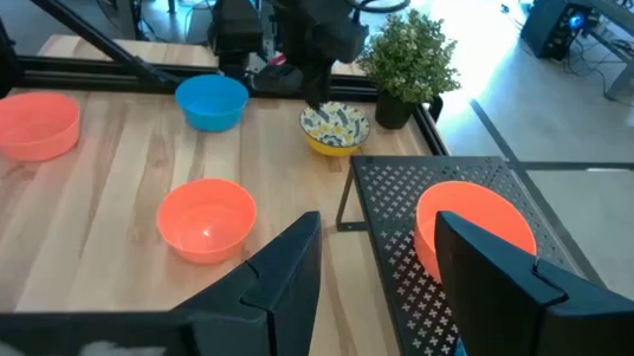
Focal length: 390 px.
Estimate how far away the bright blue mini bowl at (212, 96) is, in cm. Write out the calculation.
Real size: about 11.3 cm
Edge pixels: (178, 102), (246, 102)
Size in pixels = 246 - 178 = 68 px
Depth = focal length * real size / size in pixels = 390 * 11.3 / 68 = 64.8 cm
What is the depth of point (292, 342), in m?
0.07
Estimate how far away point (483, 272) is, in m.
0.08
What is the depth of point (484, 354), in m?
0.08
